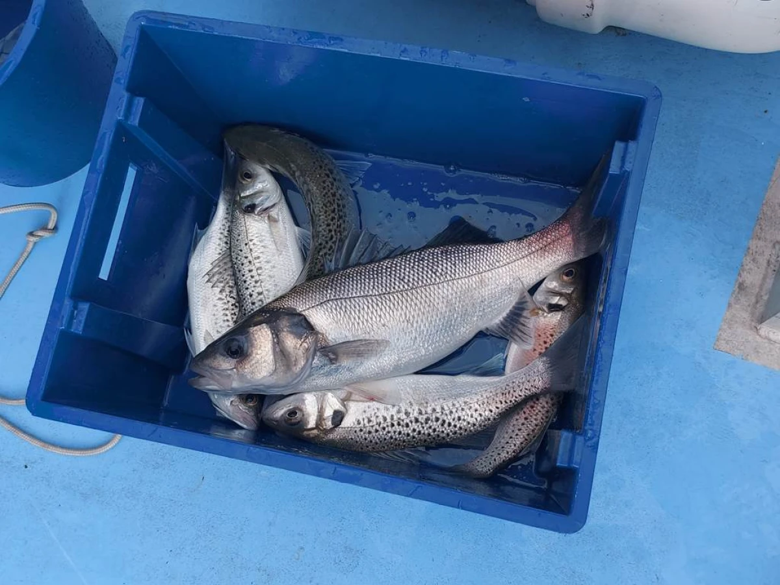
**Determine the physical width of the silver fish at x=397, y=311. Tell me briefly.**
Around 0.12 metres across.

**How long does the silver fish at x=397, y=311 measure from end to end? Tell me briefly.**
0.44 metres.

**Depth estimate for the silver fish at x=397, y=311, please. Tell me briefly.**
Roughly 0.90 metres.

